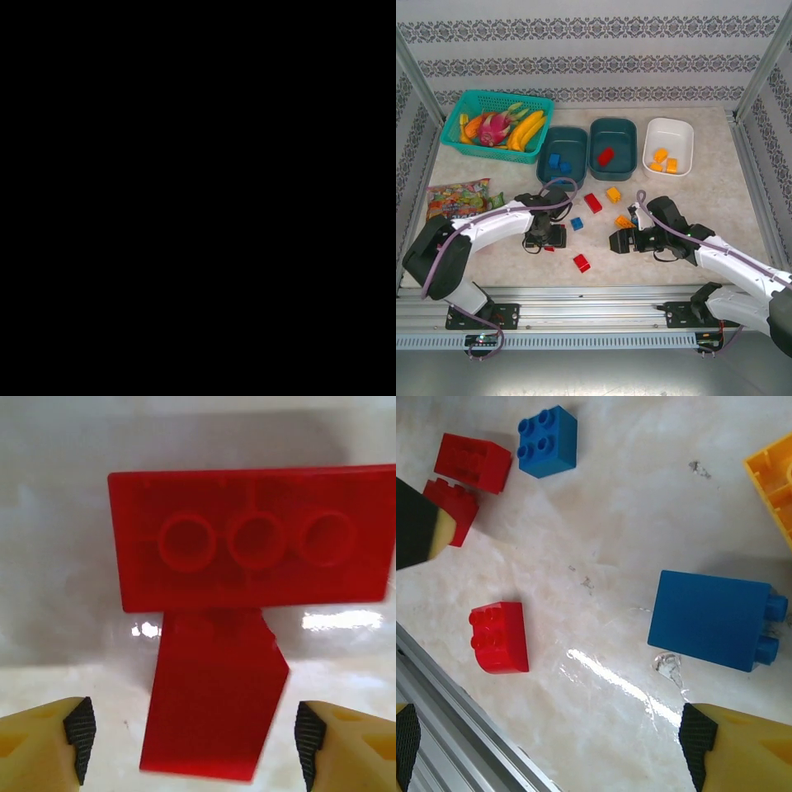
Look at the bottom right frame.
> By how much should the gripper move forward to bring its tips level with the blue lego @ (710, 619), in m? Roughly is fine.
Approx. 0.03 meters.
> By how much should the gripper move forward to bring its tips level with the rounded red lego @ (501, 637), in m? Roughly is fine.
Approx. 0.11 meters.
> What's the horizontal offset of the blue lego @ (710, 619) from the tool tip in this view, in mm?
59 millimeters to the right to line up with the blue lego @ (710, 619).
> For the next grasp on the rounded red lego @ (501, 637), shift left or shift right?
Left, I think.
